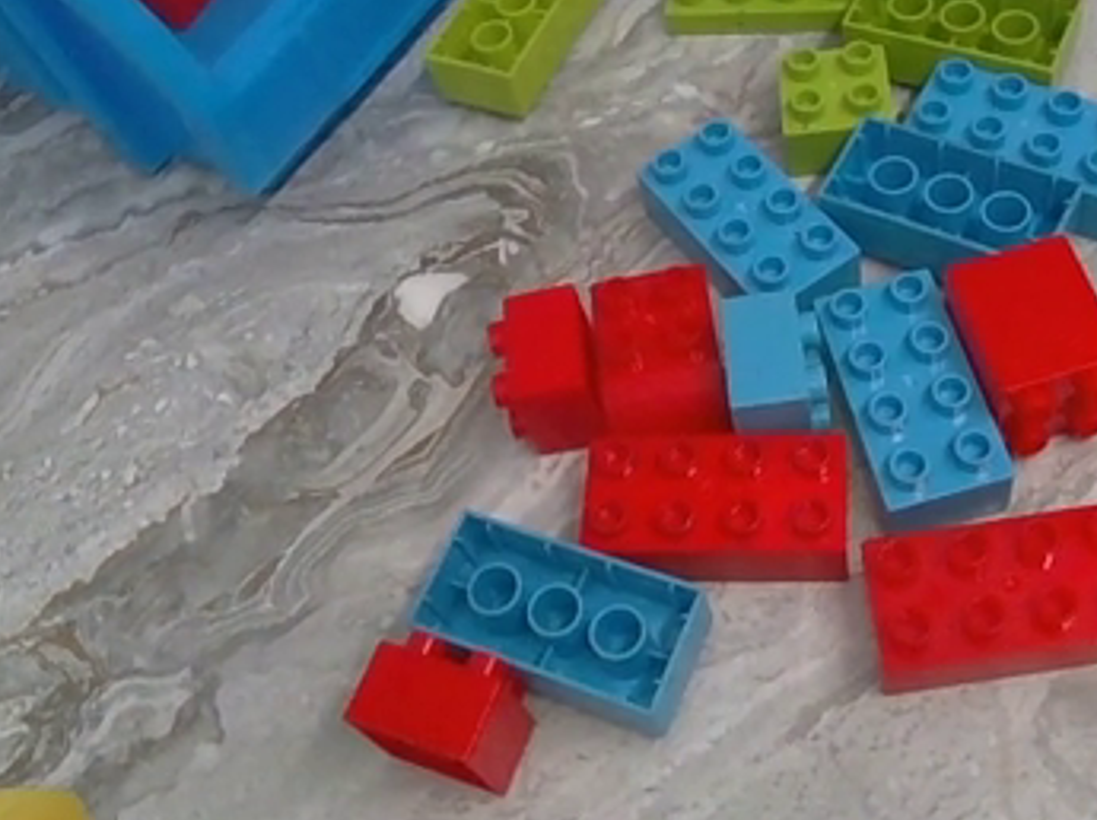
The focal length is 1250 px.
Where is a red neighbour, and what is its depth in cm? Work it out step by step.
Pixel: (1038, 589)
Endpoints: (1006, 521), (1029, 671)
Apparent size = √((1029 − 1006)² + (671 − 521)²) = 152 px
True size ≈ 3.4 cm
Depth = focal length × true size / apparent size = 1250 × 3.4 / 152 = 28.0 cm
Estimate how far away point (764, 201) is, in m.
0.339
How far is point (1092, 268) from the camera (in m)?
0.341
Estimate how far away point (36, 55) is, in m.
0.357
